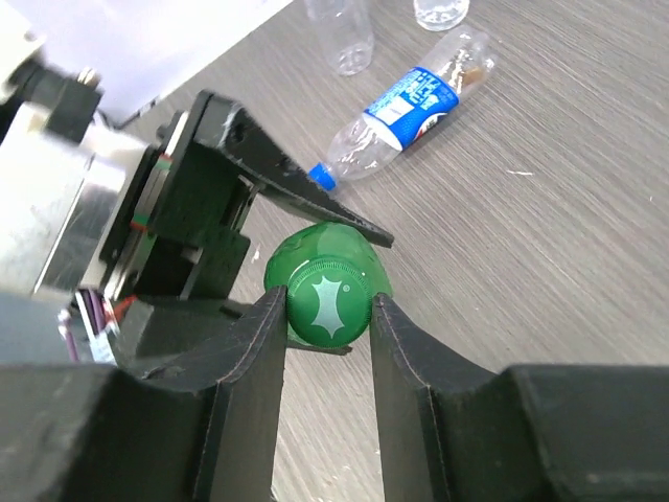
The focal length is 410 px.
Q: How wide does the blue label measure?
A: Roughly 7.5 centimeters
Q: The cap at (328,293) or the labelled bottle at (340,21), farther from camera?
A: The labelled bottle
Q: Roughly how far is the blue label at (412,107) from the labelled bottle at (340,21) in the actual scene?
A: Roughly 12.8 centimeters
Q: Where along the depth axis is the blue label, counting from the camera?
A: Roughly 42.0 centimeters
